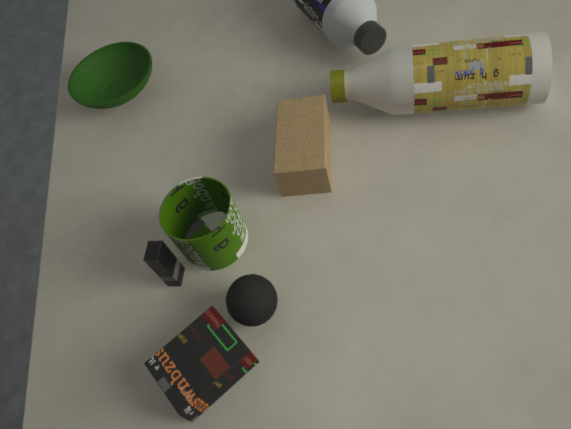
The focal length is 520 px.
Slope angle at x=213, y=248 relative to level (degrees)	89
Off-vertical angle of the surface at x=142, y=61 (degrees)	45
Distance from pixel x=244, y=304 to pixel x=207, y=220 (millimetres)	116
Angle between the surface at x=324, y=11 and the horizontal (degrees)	54
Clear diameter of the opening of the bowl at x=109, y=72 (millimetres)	93
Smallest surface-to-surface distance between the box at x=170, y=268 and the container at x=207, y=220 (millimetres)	6
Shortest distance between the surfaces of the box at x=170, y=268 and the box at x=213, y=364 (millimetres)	49
